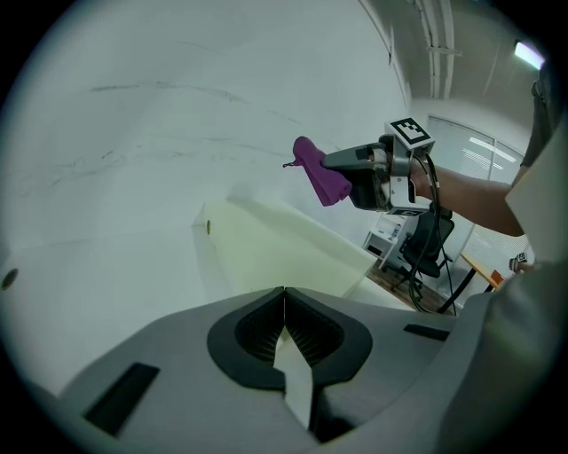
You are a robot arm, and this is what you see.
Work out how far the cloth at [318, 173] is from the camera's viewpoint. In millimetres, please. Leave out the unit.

221

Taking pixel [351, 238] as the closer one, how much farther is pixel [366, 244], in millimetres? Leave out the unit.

732

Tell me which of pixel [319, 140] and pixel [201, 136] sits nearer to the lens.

pixel [201, 136]

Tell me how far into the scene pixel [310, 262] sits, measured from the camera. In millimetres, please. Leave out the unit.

183

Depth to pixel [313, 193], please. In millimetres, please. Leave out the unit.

555

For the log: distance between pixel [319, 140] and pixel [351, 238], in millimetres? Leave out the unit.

1038

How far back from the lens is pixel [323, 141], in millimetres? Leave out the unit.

458

